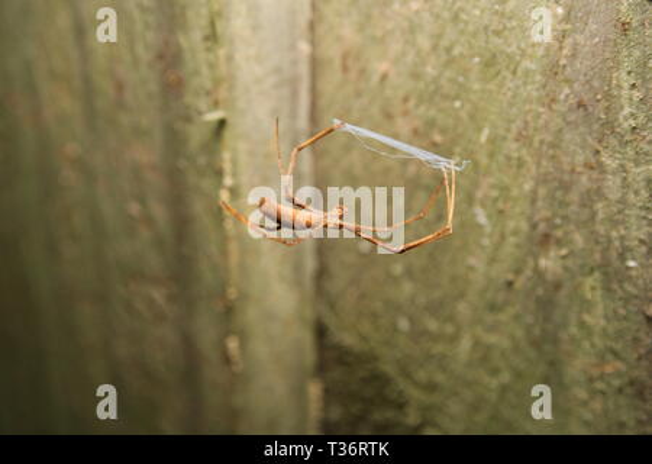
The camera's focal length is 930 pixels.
- the spider web len (inches): 1.5
- the net-casting spider at pixel (336, 215) maximum length (inches): 2.4
- the spider web camera range (inches): 10.3
